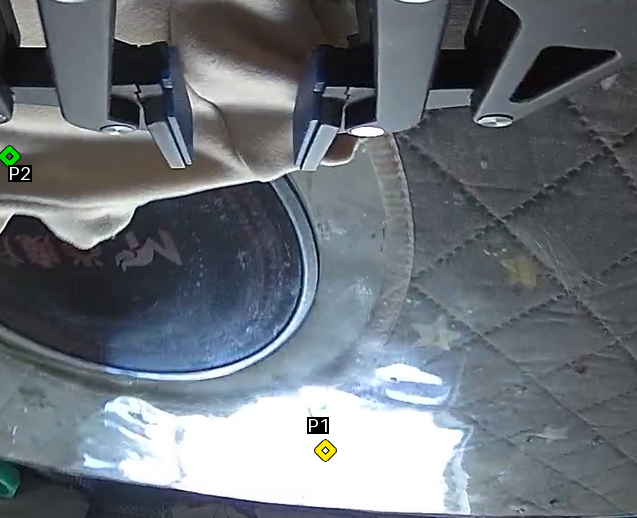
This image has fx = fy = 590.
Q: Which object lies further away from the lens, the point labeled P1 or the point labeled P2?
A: the point labeled P1
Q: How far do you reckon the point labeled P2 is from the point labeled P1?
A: 300 mm
